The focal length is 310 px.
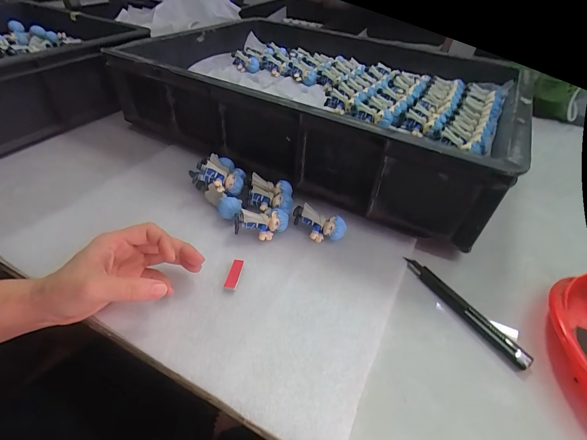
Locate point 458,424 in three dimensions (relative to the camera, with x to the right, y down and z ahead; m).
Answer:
(0.127, 0.158, 0.239)

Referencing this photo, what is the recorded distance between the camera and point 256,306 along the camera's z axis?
30.1cm

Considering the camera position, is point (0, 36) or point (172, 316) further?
point (0, 36)

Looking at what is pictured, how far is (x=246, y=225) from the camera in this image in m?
0.358

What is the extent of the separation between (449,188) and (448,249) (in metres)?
0.082

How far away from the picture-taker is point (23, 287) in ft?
0.830

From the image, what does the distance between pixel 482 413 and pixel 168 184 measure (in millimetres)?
439

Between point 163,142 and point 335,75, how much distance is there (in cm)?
33.9

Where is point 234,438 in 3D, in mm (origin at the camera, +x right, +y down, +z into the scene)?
(-83, 307, 434)

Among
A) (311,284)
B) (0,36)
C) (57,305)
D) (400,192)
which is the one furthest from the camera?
(0,36)

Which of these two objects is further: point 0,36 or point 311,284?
point 0,36

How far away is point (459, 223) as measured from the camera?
0.341 meters

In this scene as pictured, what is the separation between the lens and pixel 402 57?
63.4 cm

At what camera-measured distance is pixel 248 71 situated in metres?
0.632

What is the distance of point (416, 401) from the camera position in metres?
0.248

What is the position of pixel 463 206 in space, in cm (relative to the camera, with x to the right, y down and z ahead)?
(17.9, -1.5, 32.6)

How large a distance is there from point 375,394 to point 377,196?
0.217 m

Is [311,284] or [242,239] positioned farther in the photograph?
[242,239]

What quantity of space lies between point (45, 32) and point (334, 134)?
73.4 cm

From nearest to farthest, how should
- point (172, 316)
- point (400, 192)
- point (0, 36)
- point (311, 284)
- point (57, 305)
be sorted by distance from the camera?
point (57, 305) < point (172, 316) < point (311, 284) < point (400, 192) < point (0, 36)

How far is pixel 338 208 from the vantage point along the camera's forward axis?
0.400 m

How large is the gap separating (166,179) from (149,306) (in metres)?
0.220

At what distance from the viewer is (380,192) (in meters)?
0.375
